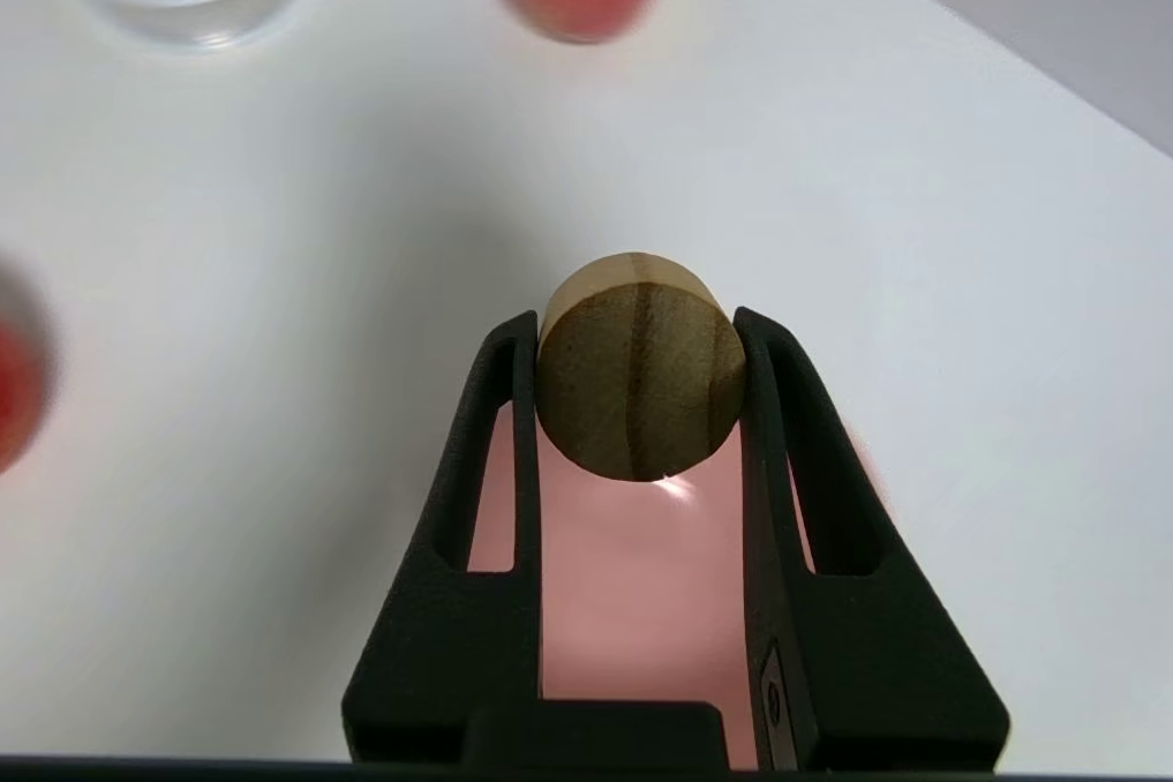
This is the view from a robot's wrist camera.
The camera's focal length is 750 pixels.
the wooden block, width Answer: 1.2 in.
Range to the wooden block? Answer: 4.2 in.
